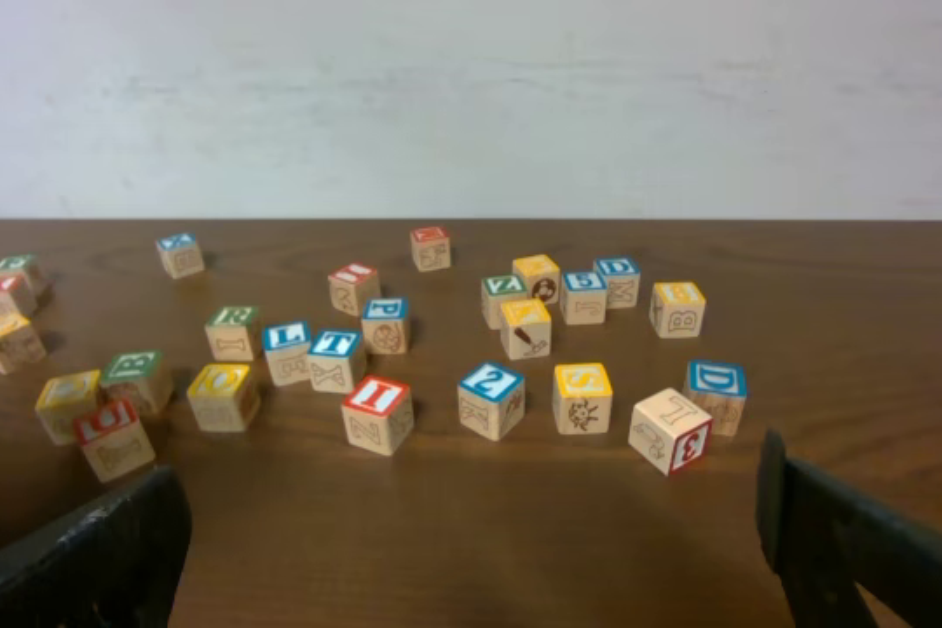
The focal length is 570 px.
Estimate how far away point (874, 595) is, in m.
0.071
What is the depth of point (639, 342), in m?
0.403
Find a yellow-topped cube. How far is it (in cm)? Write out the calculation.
Pixel: (68, 400)
Edges: (68, 375), (68, 443)
Span in pixels = 443 - 375 = 68 px
Real span ≈ 4.1 cm
Depth = focal length · real span / span in pixels = 570 · 4.1 / 68 = 34.4 cm
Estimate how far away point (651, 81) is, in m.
0.530
